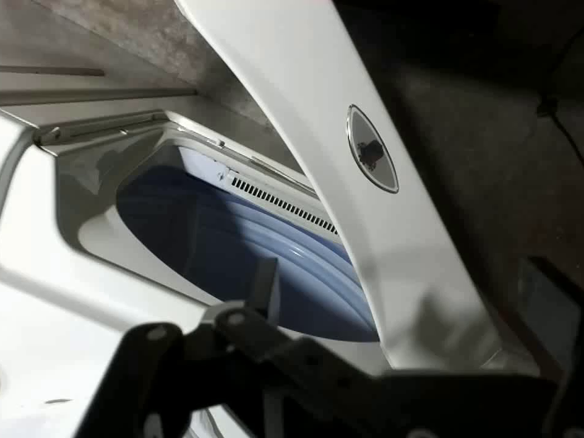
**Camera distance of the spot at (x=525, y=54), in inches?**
Roughly 45.0 in.

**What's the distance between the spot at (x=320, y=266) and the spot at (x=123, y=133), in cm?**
approx 47.1 cm

